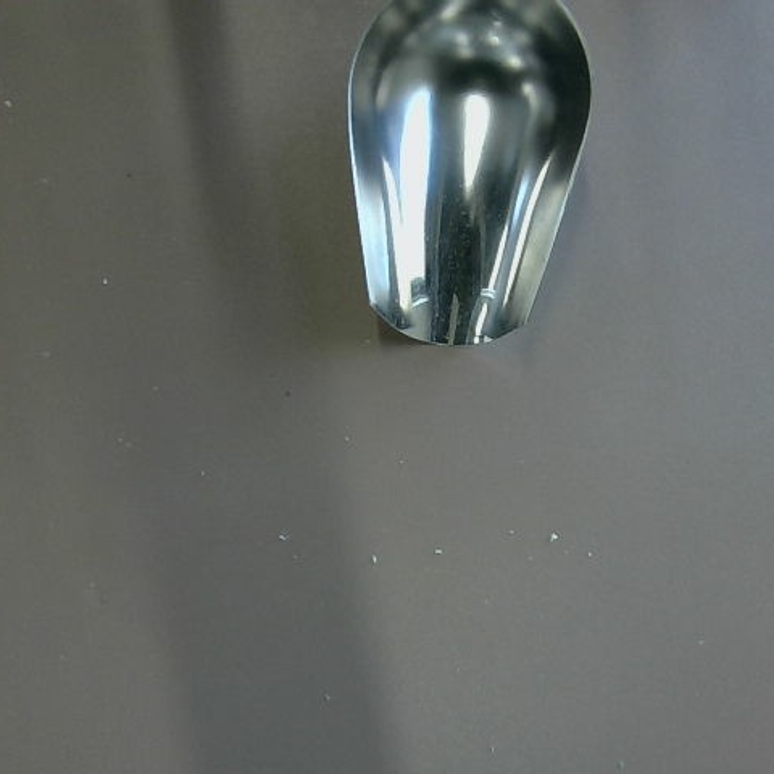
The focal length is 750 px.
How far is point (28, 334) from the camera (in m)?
0.339
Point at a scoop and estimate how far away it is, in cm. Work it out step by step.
Position in the image: (463, 162)
Edge pixels: (352, 173), (574, 173)
Span in pixels = 574 - 352 = 222 px
Real span: about 9.1 cm
Depth = focal length * real span / span in pixels = 750 * 9.1 / 222 = 30.7 cm
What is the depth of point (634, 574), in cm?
33.3
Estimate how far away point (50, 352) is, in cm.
33.9
